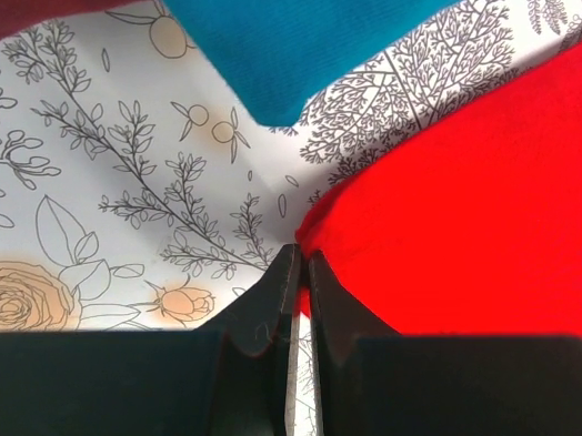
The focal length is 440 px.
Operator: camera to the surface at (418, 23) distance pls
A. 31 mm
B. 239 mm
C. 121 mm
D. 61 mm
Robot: D. 61 mm
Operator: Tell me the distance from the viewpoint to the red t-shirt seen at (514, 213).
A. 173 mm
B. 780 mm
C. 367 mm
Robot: A. 173 mm
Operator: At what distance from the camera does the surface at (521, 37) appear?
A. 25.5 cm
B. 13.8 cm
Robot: B. 13.8 cm
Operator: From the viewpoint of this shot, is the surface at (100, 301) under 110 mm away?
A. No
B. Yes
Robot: A. No
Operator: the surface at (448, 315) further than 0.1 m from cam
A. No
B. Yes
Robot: B. Yes
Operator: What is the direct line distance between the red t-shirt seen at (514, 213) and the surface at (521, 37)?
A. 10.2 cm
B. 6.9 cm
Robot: B. 6.9 cm
